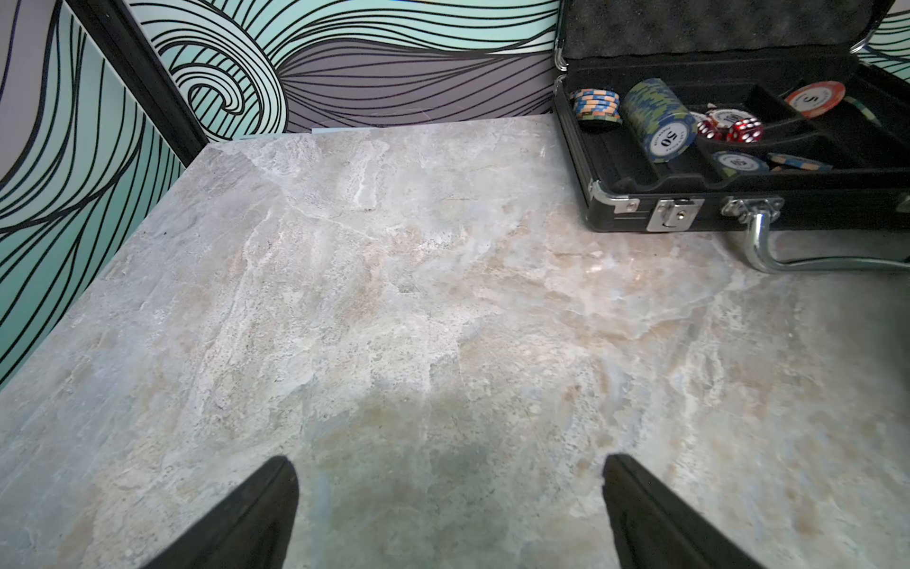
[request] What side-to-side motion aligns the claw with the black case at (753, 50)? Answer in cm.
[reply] Estimate: 29.4 cm to the right.
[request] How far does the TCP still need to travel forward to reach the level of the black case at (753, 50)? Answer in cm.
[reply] The black case at (753, 50) is 30.9 cm ahead.
